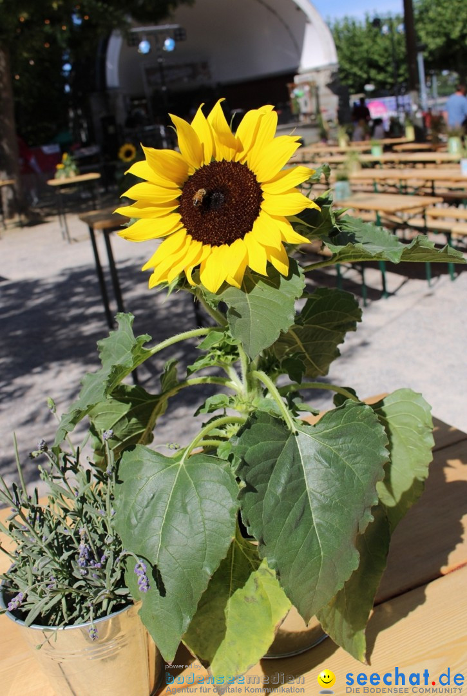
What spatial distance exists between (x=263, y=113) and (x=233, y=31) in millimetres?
30478

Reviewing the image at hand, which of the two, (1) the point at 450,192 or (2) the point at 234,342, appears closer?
(2) the point at 234,342

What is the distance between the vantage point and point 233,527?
0.84 metres

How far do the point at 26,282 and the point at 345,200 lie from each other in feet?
14.0

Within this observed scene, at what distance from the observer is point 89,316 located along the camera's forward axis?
21.1 feet

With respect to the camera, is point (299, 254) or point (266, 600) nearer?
point (266, 600)

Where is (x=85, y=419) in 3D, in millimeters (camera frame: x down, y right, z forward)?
(443, -918, 4031)

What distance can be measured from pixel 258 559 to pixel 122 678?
272 millimetres

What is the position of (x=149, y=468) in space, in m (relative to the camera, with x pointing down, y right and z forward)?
(0.17, -0.12, 0.92)

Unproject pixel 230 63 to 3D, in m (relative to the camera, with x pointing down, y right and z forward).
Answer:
(-12.85, -0.15, 29.27)

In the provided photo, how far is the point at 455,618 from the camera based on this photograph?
1.08 meters

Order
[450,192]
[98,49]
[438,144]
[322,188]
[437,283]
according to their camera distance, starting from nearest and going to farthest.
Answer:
1. [437,283]
2. [450,192]
3. [322,188]
4. [438,144]
5. [98,49]

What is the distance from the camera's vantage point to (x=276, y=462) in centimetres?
86

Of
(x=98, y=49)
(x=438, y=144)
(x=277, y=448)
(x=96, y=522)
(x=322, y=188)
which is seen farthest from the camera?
(x=98, y=49)

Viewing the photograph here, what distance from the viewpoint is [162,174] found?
36.7 inches

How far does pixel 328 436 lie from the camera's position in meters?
0.89

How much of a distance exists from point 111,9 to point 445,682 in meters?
14.7

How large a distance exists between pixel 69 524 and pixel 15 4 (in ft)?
39.9

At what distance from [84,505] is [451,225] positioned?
570cm

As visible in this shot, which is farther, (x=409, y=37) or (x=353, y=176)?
(x=409, y=37)

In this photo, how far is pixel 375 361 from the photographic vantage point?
4492 millimetres

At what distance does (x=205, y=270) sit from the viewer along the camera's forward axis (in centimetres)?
91

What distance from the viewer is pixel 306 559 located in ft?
2.71
